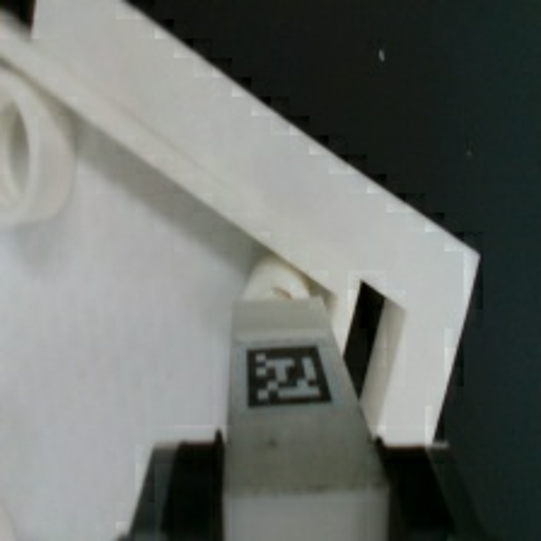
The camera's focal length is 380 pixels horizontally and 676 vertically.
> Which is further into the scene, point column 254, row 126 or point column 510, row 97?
point column 510, row 97
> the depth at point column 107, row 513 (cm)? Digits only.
18.7
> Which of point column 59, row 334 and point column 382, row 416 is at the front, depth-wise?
point column 382, row 416
